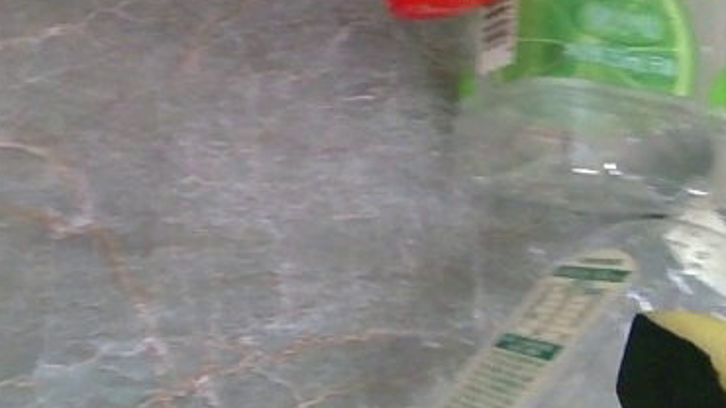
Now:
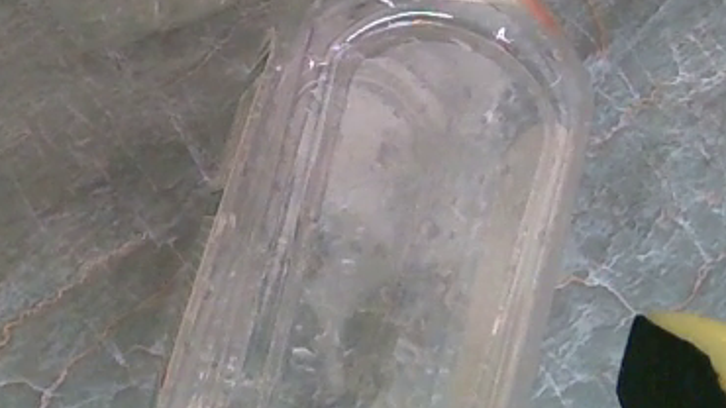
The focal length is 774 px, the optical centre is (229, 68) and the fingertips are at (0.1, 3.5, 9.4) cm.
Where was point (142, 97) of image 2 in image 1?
[463, 233]
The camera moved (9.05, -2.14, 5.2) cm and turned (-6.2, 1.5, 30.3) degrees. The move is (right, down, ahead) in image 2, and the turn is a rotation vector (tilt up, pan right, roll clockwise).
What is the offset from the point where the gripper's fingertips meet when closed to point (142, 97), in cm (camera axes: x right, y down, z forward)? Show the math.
In image 1: (463, 233)
Lens distortion: small
With the camera's turn undone = (463, 233) rotated by (6.2, -1.5, -30.3) degrees = (469, 18)
Parallax in x = 469 − 142 = 327 px
Pixels from centre = 469 − 229 = 240 px
Depth = (focal length × move right − pixels from centre × move ahead) ÷ parallax = (774 × 9.05 − 240 × 5.2) ÷ 327 = (7004.7 − 1248) ÷ 327 = 5756.7 ÷ 327 = 17.6 cm
Right of the camera = (x − centre x) × depth ÷ focal length = (142 − 229) × 17.6 ÷ 774 = -2.0 cm
Down from the camera = (y − centre y) × depth ÷ focal length = (97 − 68) × 17.6 ÷ 774 = 0.7 cm
From the fingertips = (right, down, depth) − fingertips = (-2.0, 0.7, 17.6) − (0.1, 3.5, 9.4) = (-2.1, -2.8, 8.2) cm
Between the fingers? no
